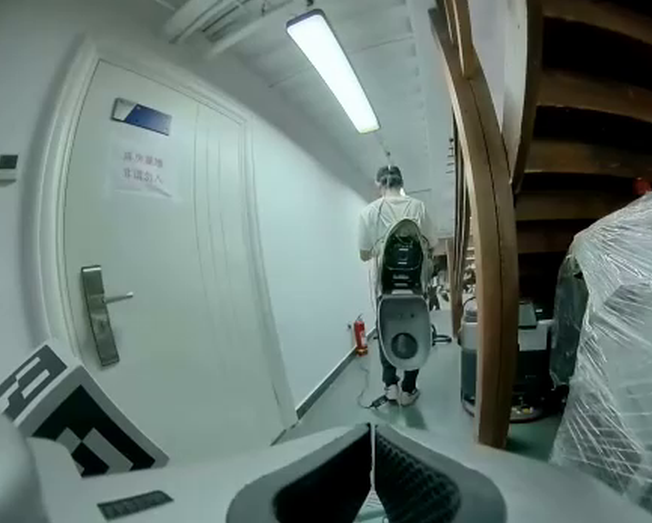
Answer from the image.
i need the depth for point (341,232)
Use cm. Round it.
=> approximately 316 cm
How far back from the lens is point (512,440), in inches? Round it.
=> approximately 32 in
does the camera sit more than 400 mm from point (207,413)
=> yes
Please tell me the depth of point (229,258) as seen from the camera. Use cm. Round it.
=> approximately 144 cm
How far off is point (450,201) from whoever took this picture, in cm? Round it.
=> approximately 502 cm
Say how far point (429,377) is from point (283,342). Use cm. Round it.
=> approximately 149 cm
